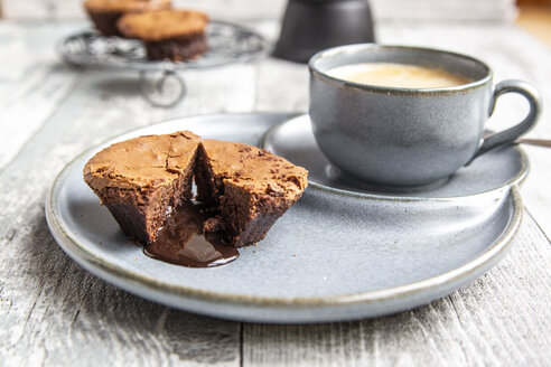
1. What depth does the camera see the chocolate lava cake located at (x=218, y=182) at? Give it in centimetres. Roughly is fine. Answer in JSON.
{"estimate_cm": 40}
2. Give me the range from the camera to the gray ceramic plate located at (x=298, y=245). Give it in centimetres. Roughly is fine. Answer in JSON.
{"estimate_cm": 39}
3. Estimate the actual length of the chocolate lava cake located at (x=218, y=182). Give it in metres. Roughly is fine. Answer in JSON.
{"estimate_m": 0.10}
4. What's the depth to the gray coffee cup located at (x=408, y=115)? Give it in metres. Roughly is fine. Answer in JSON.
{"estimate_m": 0.42}
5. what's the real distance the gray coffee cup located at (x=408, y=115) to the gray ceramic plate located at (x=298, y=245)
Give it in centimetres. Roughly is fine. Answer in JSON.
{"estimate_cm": 9}
